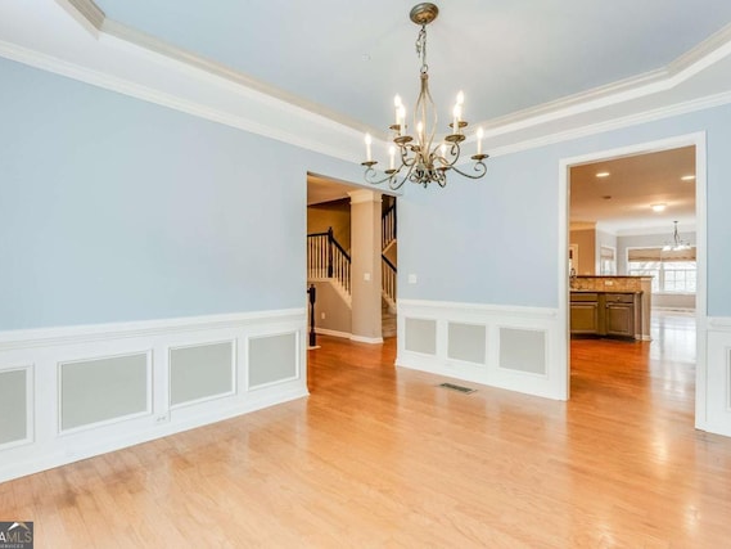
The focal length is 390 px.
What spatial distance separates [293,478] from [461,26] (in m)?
3.02

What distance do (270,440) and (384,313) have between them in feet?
17.4

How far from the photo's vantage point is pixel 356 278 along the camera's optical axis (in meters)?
7.29

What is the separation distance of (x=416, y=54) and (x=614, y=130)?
2.20 m

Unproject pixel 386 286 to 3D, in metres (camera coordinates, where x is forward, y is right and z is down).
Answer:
(8.56, 0.45, 0.26)

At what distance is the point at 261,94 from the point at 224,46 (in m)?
0.60

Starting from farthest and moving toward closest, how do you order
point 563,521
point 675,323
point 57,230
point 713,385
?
point 675,323
point 713,385
point 57,230
point 563,521

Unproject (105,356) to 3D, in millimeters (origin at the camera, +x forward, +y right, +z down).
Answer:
(2801, -1875, 595)

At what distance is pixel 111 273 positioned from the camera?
2.81 metres

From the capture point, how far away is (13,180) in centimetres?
243

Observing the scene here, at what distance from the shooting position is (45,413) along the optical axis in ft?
8.36

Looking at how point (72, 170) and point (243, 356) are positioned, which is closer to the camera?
point (72, 170)

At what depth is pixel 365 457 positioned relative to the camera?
9.00 feet

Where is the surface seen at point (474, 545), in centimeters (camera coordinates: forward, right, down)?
(187, 52, 130)

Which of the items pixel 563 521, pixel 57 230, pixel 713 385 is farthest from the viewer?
pixel 713 385

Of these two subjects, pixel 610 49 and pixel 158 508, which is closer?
pixel 158 508

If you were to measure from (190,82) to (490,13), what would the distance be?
2.15 m

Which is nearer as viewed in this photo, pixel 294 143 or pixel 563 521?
pixel 563 521

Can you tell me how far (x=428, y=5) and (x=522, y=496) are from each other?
9.42 ft

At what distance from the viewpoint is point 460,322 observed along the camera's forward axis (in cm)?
479

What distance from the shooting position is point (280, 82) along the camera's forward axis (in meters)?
3.16

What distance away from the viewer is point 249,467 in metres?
2.60

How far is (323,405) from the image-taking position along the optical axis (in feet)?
12.5
